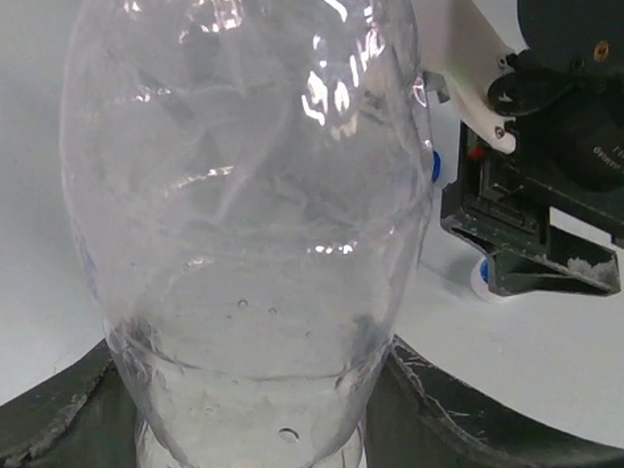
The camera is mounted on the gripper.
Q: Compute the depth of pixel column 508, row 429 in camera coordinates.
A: 7.9 cm.
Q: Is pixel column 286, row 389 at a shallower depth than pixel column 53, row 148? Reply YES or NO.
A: YES.
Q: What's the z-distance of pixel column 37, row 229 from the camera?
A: 42.2 cm.
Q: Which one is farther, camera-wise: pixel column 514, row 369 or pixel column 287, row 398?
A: Pixel column 514, row 369.
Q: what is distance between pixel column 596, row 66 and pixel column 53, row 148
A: 41.2 cm.
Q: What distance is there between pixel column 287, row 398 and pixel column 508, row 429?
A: 3.5 cm.
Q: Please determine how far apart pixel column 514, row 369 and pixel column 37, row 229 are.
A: 35.3 cm.
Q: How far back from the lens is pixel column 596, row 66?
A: 17.1 cm.
